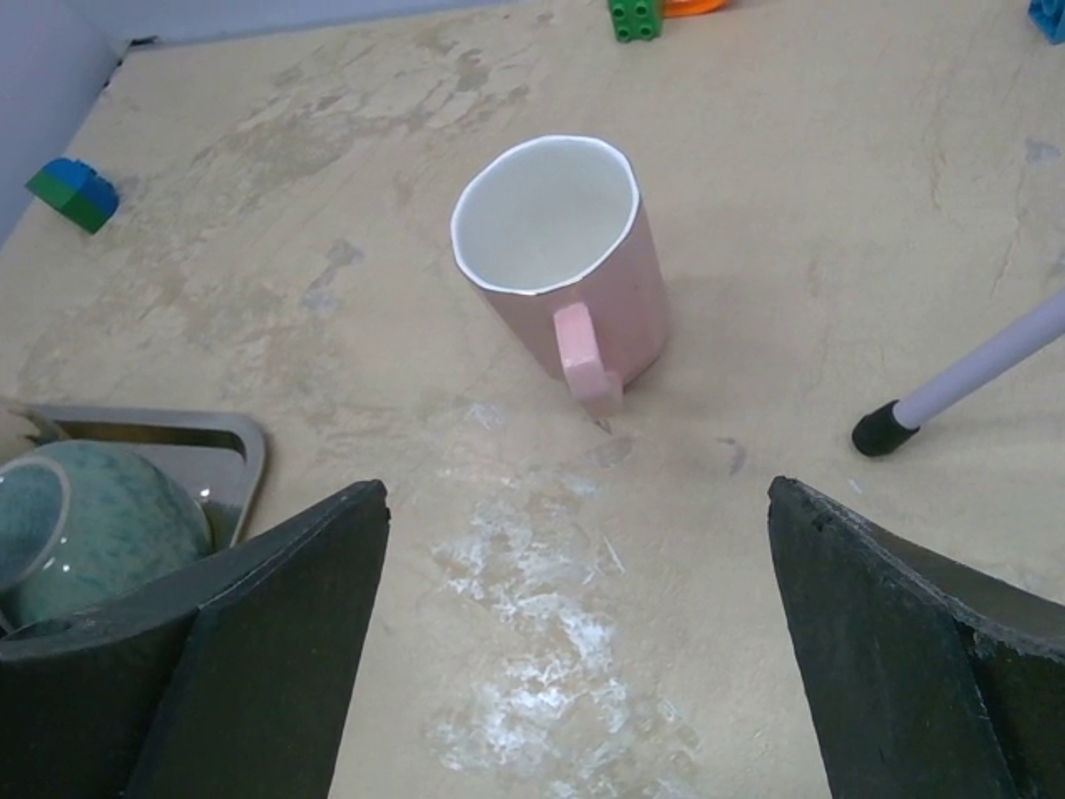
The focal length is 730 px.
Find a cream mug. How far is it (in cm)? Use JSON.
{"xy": [548, 228], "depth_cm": 33.7}
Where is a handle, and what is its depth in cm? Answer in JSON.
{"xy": [598, 390], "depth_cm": 27.9}
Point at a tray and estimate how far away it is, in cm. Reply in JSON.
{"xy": [205, 445], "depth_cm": 43.9}
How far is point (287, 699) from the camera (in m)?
0.099
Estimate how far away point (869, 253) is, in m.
0.376
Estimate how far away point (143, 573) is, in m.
0.345
